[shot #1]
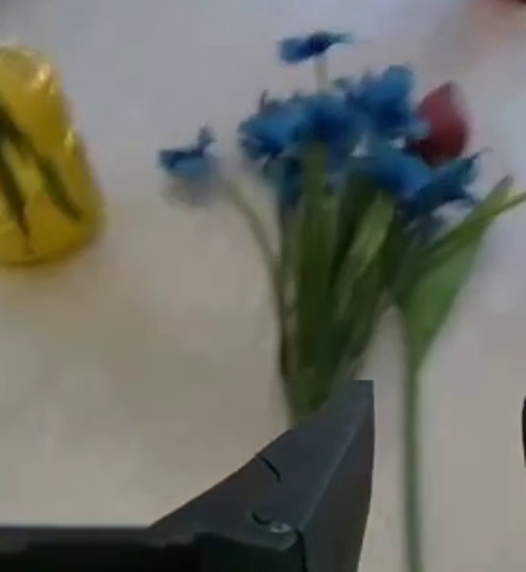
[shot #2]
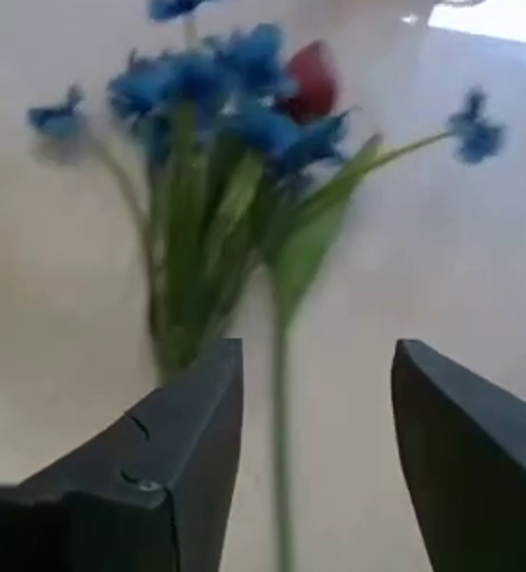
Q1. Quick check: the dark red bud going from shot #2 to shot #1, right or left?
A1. Right

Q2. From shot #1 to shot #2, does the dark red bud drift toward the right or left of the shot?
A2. Left

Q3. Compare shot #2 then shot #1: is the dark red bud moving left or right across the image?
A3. Right

